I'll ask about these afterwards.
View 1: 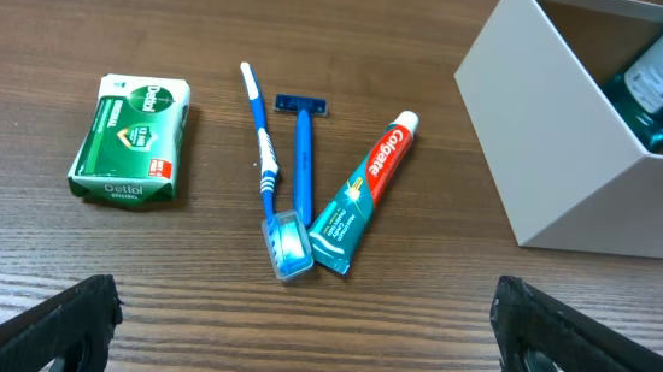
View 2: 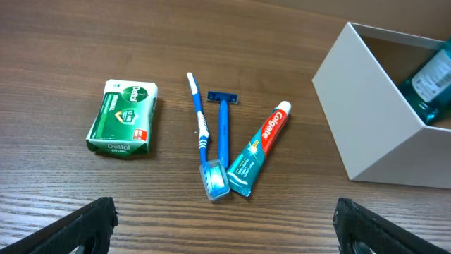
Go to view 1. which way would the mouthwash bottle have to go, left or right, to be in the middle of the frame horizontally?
left
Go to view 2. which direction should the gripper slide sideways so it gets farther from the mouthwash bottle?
left
